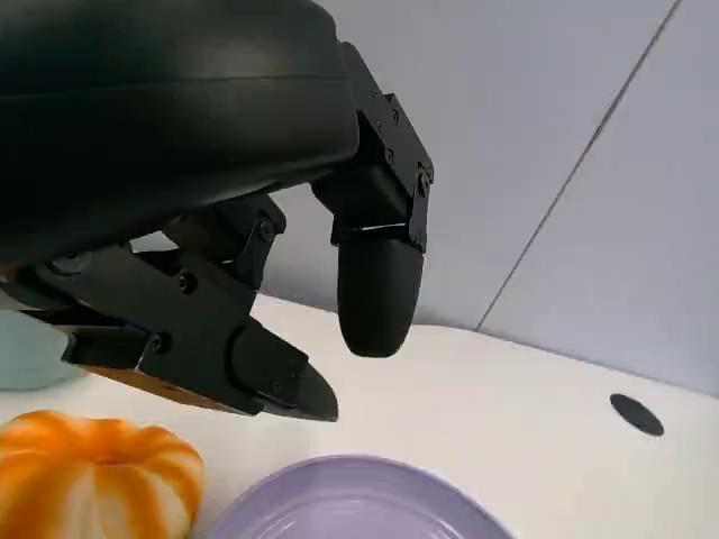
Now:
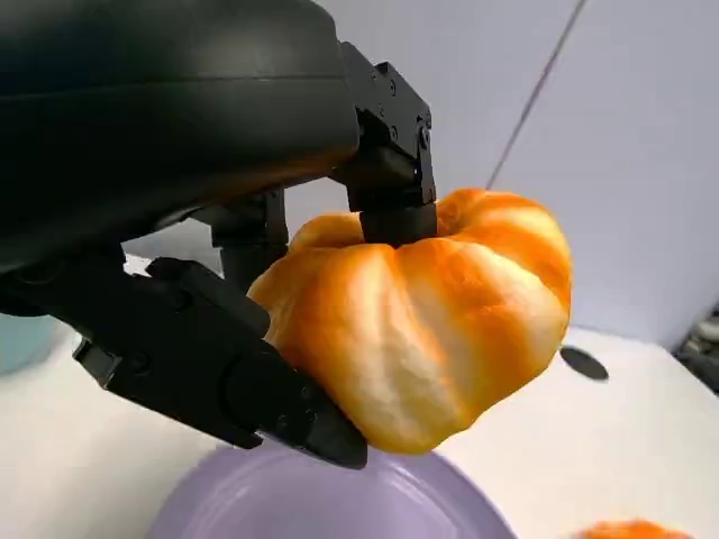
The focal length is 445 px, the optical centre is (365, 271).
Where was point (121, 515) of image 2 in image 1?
out of view
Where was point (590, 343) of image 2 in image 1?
[643, 391]
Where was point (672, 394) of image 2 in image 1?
out of view
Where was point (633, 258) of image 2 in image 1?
[692, 304]
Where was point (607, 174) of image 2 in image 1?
[669, 215]
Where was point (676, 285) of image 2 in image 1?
out of view
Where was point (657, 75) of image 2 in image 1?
out of view
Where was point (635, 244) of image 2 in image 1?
[696, 289]
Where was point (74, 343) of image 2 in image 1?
hidden
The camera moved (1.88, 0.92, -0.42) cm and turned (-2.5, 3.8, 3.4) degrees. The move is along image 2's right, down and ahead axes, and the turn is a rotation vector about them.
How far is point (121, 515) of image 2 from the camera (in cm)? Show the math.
Same point in image 1: out of view, so can't triangulate
Depth ≈ 22.0 cm
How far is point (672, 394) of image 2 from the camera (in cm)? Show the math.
Same point in image 1: out of view, so can't triangulate
Depth ≈ 48.6 cm
